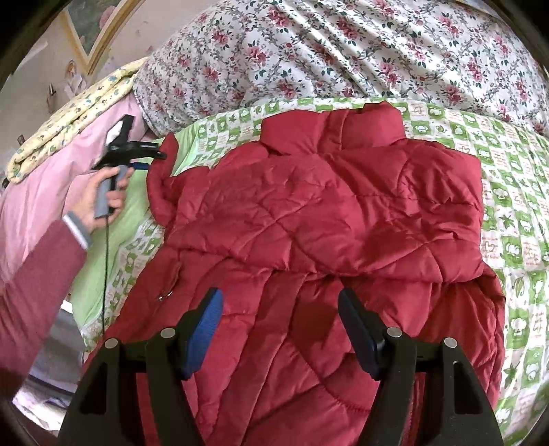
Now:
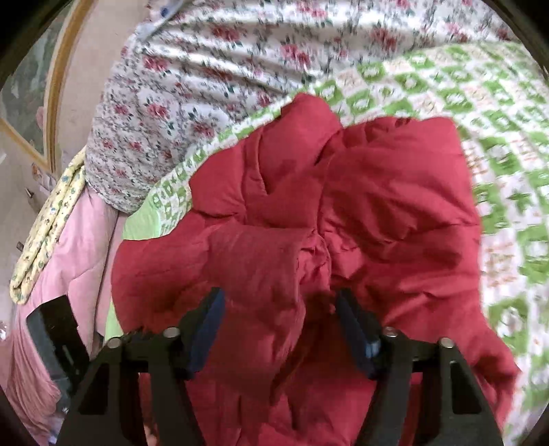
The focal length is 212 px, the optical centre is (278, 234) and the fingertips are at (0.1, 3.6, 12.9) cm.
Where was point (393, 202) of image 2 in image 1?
[446, 181]
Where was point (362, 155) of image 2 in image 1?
[435, 153]
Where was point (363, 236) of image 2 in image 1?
[422, 195]
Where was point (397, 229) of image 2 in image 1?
[443, 197]
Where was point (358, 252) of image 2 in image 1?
[416, 203]
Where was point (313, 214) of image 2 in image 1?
[397, 171]
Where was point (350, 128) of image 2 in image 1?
[412, 139]
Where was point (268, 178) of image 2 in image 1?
[347, 146]
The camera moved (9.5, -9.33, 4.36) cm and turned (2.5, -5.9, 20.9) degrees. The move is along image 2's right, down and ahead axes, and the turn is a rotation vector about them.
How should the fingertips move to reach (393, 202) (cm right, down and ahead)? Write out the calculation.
Match in image 1: (446, 181)
Lens distortion: too large to triangulate
Depth ≈ 11.0 cm
Right of the camera ≈ 6.8 cm
Down from the camera ≈ -1.9 cm
From the fingertips = (right, down, depth) - fingertips = (6.8, -1.9, 11.0) - (0.1, 3.6, 12.9) = (6.7, -5.5, -1.9) cm
Between the fingers? no
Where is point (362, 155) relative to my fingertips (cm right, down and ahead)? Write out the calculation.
Match in image 1: (435, 153)
Lens distortion: too large to triangulate
Depth ≈ 12.0 cm
Right of the camera ≈ 5.3 cm
Down from the camera ≈ -5.1 cm
From the fingertips = (right, down, depth) - fingertips = (5.3, -5.1, 12.0) - (0.1, 3.6, 12.9) = (5.2, -8.7, -0.9) cm
Between the fingers? no
